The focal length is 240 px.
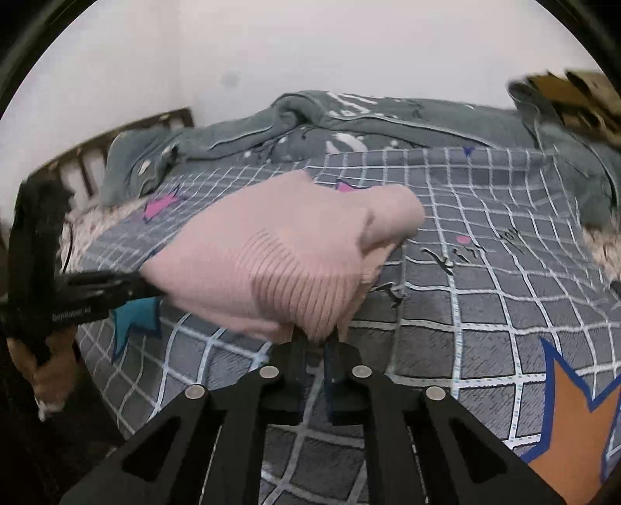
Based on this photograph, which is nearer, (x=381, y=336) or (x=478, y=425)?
(x=478, y=425)

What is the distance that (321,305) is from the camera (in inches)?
4.04

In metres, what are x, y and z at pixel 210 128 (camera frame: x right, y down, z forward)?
(-0.375, -0.487, 0.692)

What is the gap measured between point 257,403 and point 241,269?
81 mm

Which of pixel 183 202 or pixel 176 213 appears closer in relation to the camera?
pixel 176 213

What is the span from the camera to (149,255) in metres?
0.293

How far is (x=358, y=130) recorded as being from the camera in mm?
471

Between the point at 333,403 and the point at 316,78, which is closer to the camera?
the point at 333,403

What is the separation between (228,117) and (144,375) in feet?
4.014

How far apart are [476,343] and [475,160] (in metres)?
0.374

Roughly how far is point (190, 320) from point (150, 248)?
0.697 ft

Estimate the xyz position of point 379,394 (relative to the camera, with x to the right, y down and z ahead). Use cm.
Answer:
(2.1, 4.2, 6.7)

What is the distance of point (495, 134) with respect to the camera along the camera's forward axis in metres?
0.332

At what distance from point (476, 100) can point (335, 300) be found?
88.2 centimetres

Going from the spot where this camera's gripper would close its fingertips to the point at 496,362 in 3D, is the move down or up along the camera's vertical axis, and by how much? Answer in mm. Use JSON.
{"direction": "down", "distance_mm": 23}

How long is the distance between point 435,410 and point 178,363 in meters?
0.184

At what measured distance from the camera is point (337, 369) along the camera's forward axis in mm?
84

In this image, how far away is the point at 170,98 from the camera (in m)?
0.901

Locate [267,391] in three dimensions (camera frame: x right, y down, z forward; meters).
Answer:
(-0.016, 0.043, 0.073)

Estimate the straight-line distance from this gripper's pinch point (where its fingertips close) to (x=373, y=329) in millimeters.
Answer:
44

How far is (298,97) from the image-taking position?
0.489 meters

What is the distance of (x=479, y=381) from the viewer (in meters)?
0.102

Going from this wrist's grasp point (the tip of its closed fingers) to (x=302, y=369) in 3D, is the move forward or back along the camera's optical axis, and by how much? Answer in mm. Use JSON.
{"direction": "back", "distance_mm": 45}

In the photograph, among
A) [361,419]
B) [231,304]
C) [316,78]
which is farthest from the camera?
[316,78]

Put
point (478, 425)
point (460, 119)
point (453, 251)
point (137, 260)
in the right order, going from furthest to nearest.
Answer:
point (460, 119) > point (137, 260) > point (453, 251) > point (478, 425)

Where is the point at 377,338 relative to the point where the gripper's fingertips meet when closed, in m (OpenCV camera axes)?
(0.039, 0.011, 0.017)

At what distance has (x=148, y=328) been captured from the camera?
18.4 cm
